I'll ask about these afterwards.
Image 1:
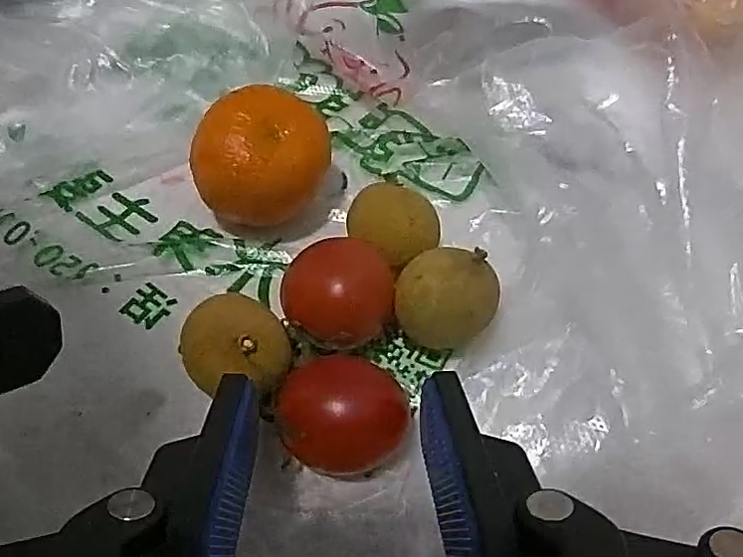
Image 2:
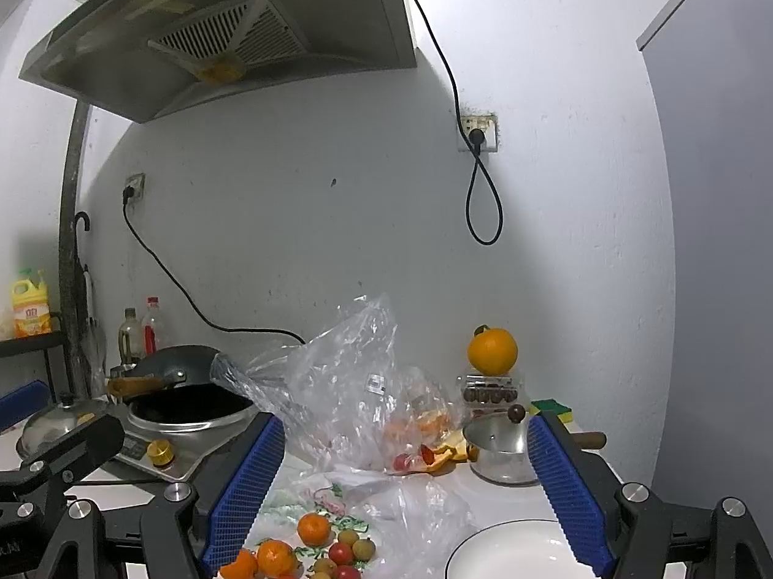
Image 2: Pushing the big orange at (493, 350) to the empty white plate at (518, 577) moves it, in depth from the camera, closer
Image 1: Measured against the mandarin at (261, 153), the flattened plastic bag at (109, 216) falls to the left in the image.
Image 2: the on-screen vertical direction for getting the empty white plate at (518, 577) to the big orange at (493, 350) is up
